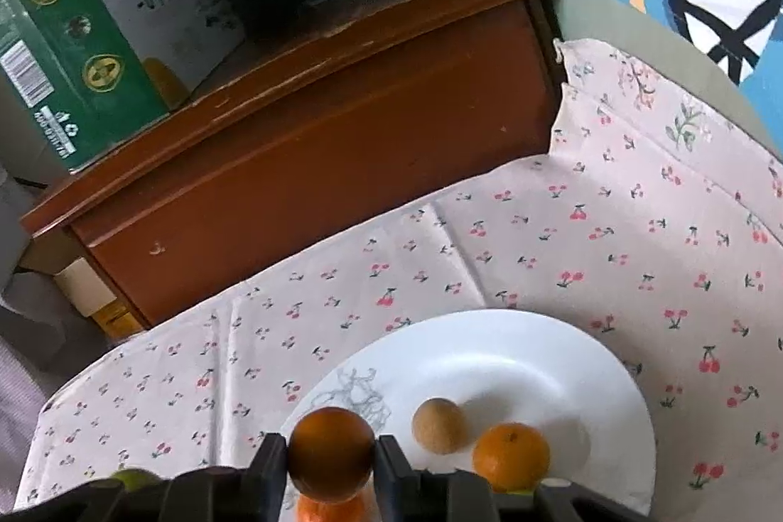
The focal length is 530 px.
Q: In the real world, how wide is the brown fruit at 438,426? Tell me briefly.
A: The brown fruit at 438,426 is roughly 2.8 centimetres across.
